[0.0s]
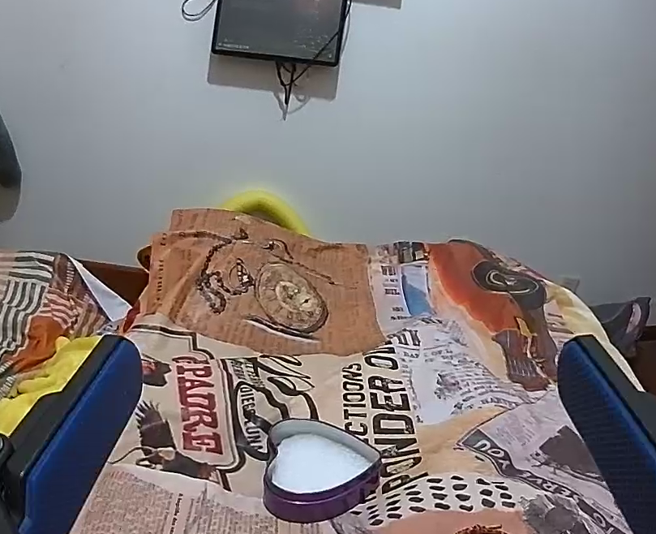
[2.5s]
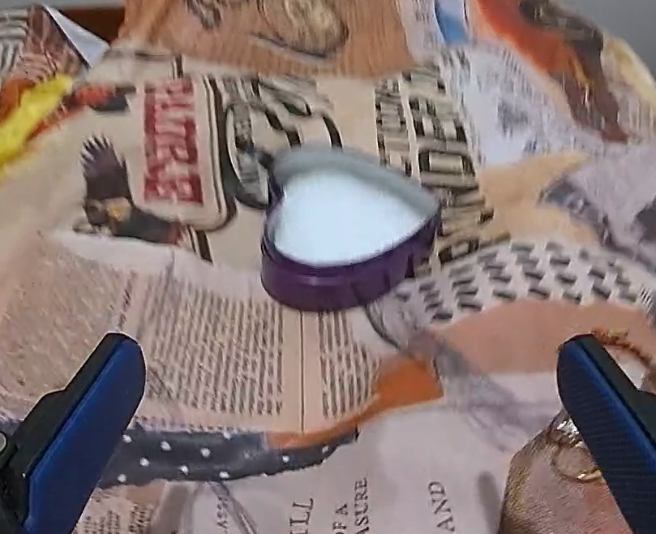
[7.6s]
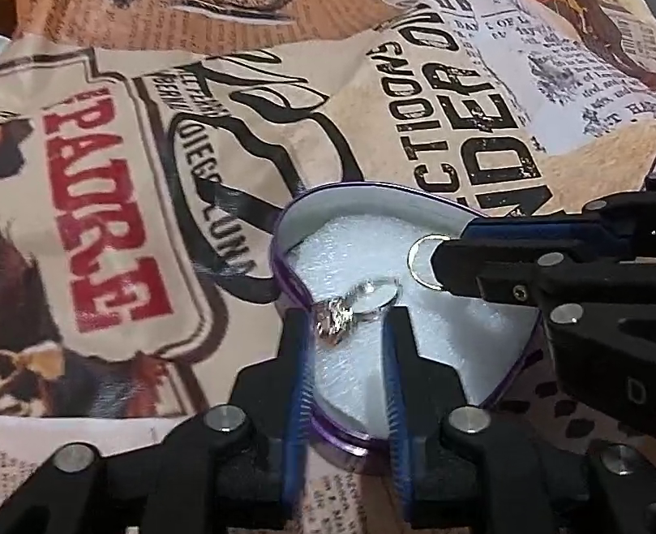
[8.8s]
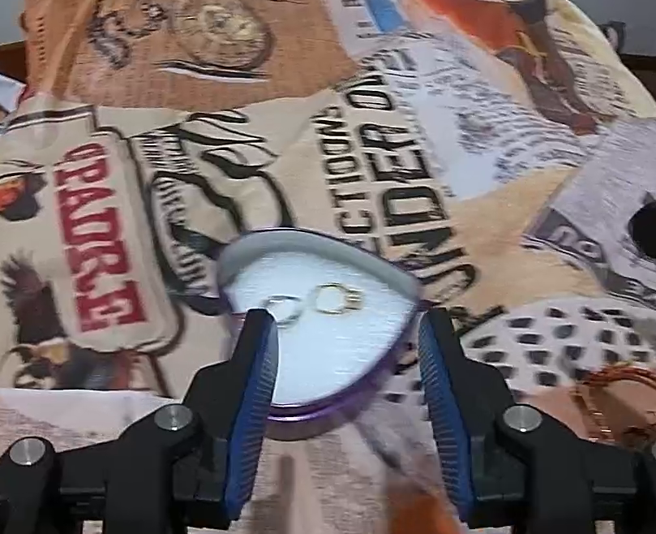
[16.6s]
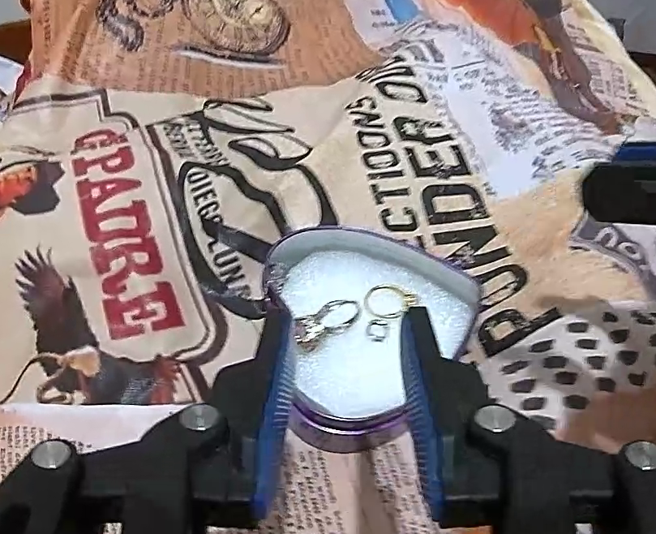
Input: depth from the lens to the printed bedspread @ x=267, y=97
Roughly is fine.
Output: 0.40 metres
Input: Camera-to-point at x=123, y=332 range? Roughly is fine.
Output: 0.22 metres
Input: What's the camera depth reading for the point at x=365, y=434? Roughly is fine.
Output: 0.20 metres
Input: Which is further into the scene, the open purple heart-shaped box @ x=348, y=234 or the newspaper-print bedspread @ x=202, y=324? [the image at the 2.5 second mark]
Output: the open purple heart-shaped box
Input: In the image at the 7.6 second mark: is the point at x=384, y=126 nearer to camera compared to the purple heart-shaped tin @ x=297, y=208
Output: no
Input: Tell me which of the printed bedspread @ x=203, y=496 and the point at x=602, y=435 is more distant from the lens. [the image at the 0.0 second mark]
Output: the printed bedspread @ x=203, y=496
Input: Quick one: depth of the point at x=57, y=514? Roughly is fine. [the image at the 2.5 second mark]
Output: 0.07 metres
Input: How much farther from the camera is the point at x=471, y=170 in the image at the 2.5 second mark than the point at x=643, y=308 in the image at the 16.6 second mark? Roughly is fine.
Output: 0.13 metres
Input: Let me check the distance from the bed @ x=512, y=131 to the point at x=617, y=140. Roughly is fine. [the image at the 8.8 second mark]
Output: 0.12 metres
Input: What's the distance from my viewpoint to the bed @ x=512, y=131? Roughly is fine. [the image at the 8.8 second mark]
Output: 0.34 metres
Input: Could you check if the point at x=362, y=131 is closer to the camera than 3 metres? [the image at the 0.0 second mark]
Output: yes
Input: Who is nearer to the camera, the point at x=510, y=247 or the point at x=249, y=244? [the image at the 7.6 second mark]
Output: the point at x=510, y=247
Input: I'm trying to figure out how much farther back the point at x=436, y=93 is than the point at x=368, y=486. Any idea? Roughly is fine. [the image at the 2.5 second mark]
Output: 0.24 metres
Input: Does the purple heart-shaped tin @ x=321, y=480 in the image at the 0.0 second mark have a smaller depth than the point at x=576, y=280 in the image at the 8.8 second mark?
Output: no
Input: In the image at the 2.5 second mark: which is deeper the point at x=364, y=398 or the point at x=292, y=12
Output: the point at x=292, y=12
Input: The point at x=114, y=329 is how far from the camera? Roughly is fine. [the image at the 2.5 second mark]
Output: 0.22 metres
